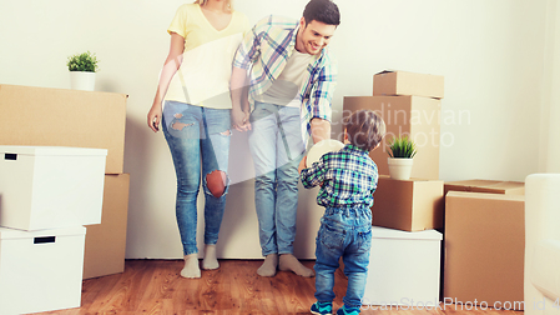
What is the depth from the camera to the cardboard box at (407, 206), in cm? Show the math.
Edges: (371, 208), (444, 208)
True size across the view ≈ 27.1 cm
Size in the image = 444 − 371 = 73 px
Focal length ≈ 470 px
Distance from the camera = focal length × true size / size in the image = 470 × 27.1 / 73 = 174.5 cm
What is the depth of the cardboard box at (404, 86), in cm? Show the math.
Edges: (372, 82), (443, 86)
True size across the view ≈ 30.3 cm
Size in the image = √((443 − 372)² + (86 − 82)²) = 71 px
Distance from the camera = focal length × true size / size in the image = 470 × 30.3 / 71 = 200.6 cm
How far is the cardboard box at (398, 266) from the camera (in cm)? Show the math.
Edges: (368, 266), (440, 266)
True size across the view ≈ 25.4 cm
Size in the image = 440 − 368 = 72 px
Distance from the camera = focal length × true size / size in the image = 470 × 25.4 / 72 = 165.8 cm
